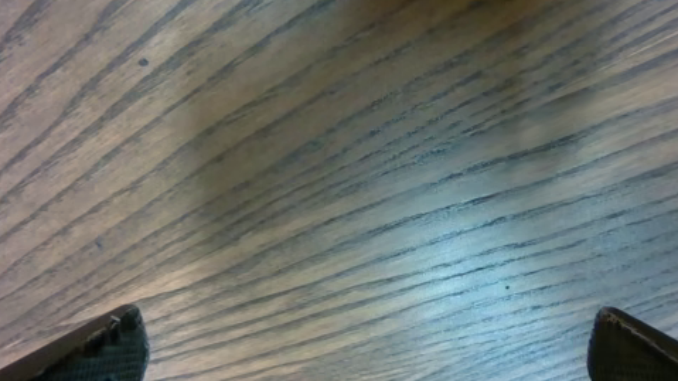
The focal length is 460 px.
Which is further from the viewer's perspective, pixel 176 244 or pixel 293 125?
pixel 176 244

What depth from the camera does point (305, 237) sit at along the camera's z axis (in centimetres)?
13.7

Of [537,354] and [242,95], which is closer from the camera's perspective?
[242,95]

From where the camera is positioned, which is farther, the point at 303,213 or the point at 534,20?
the point at 303,213

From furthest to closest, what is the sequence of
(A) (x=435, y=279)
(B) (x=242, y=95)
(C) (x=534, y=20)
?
1. (A) (x=435, y=279)
2. (B) (x=242, y=95)
3. (C) (x=534, y=20)

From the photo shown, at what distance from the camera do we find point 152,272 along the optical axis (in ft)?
0.51

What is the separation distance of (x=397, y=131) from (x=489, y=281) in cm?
5.5

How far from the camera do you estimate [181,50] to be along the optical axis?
0.375 ft

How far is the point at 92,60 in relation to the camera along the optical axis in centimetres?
11.9

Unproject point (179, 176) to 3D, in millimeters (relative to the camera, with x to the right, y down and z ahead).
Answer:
(-45, -4, 133)

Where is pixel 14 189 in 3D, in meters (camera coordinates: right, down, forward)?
(-0.099, -0.001, 0.145)

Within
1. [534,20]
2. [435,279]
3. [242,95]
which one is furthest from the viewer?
[435,279]

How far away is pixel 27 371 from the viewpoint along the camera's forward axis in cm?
7.0

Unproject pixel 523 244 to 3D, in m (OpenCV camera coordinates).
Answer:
(0.052, 0.015, 0.127)

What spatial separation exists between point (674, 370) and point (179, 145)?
0.391ft

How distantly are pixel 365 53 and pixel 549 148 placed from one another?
0.170ft

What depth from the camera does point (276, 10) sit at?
10.6cm

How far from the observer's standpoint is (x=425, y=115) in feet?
0.37

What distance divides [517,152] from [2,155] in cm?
14.6

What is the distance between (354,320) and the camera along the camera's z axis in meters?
0.15

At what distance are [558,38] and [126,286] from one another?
15.0 centimetres

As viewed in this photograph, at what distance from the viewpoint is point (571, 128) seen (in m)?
0.11

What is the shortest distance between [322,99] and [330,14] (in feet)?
0.07
